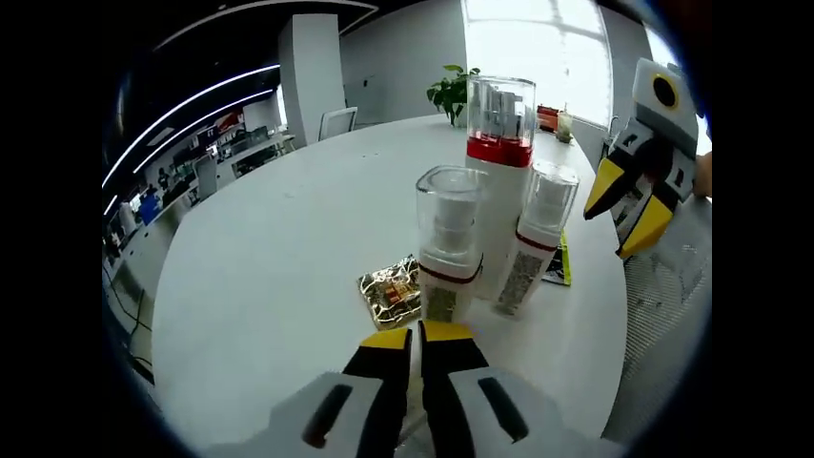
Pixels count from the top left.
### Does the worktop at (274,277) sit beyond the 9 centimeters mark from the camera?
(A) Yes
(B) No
A

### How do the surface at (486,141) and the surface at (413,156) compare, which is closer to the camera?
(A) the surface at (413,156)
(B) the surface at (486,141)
B

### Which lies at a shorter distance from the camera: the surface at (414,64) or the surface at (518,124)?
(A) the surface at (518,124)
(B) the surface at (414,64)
A

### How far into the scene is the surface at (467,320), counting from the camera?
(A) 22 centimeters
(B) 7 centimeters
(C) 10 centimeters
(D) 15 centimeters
D

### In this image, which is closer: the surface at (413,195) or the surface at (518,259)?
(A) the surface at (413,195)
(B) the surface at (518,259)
B

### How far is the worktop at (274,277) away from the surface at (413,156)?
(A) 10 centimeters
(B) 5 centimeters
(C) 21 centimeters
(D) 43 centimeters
D

